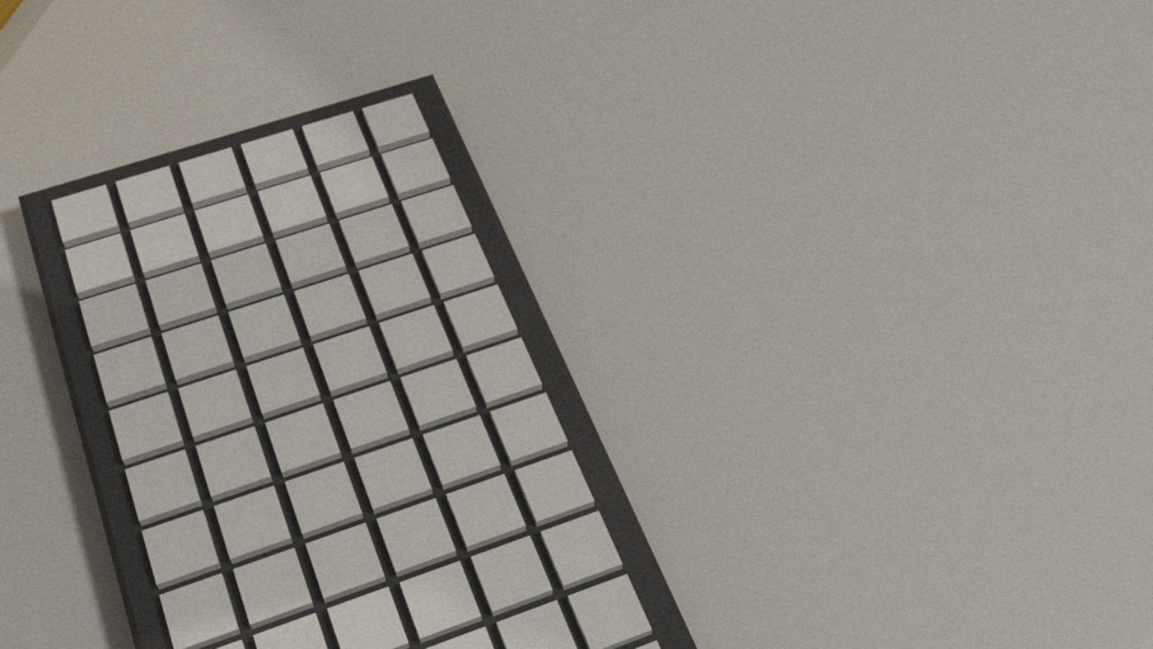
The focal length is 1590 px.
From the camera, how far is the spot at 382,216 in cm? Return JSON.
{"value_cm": 46.3}
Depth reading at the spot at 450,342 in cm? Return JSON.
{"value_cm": 44.3}
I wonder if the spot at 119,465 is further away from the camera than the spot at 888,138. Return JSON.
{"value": false}
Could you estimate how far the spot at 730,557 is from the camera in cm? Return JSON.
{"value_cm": 42.3}
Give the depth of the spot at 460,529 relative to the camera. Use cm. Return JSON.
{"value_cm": 40.8}
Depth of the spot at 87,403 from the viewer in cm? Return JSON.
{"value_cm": 43.2}
